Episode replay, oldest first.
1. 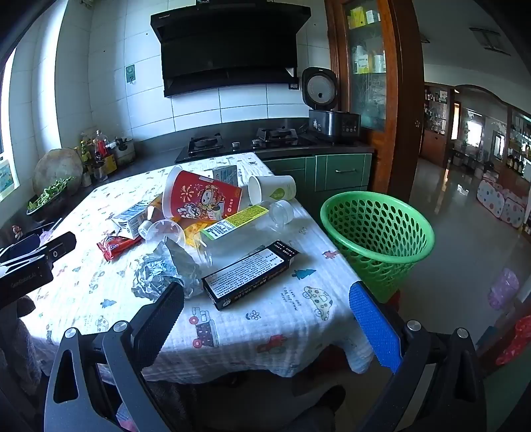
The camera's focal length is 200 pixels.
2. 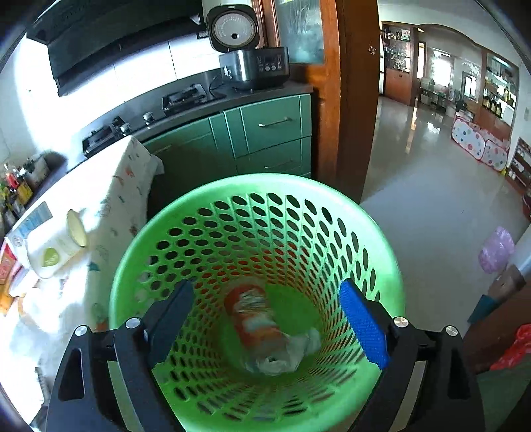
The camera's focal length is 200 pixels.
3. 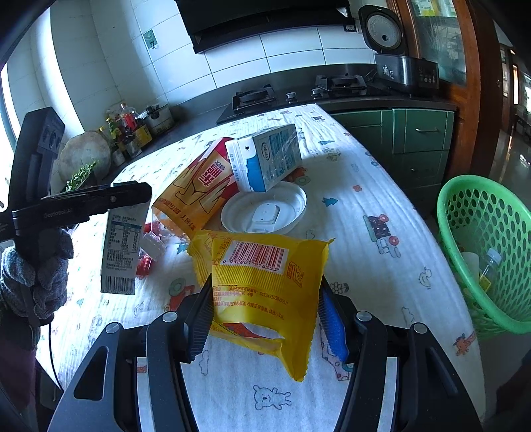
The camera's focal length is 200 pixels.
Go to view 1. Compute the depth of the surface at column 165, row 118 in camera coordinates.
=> about 112.8 centimeters
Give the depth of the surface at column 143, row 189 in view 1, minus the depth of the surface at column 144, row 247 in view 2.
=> 39.1 centimeters
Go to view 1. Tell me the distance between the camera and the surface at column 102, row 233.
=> about 37.6 centimeters
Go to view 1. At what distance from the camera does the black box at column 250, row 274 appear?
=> about 24.2 centimeters
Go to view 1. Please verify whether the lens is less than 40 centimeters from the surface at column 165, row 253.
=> yes
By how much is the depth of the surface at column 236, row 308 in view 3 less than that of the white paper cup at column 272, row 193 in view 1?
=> 30.4 centimeters
